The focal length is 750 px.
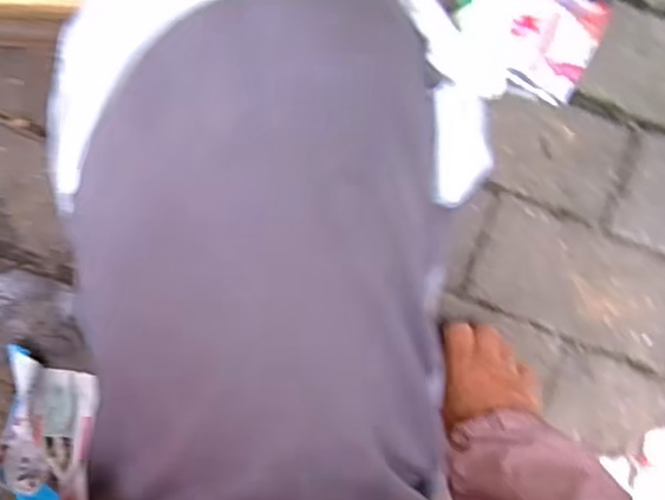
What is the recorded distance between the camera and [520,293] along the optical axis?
79.6 cm

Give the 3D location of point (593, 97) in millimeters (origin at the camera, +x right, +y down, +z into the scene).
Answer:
(255, -157, 809)

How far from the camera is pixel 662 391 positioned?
83.2cm

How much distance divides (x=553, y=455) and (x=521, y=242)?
243 millimetres

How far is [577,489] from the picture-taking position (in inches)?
23.11

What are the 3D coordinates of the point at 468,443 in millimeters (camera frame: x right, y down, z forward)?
(102, 153, 638)

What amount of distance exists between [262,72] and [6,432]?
54.7cm

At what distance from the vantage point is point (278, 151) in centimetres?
23.7

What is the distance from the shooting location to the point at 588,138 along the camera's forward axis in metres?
0.798

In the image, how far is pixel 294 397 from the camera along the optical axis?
276 millimetres

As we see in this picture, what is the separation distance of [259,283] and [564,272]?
1.975ft

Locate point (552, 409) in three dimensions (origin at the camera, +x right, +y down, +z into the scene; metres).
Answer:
(0.211, 0.157, 0.815)

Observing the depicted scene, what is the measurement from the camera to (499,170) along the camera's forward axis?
2.550ft

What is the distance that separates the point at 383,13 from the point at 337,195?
0.062 metres

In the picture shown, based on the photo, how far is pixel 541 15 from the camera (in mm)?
760

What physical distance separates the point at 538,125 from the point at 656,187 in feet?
0.457

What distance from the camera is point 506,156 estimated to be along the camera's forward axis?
2.556 ft
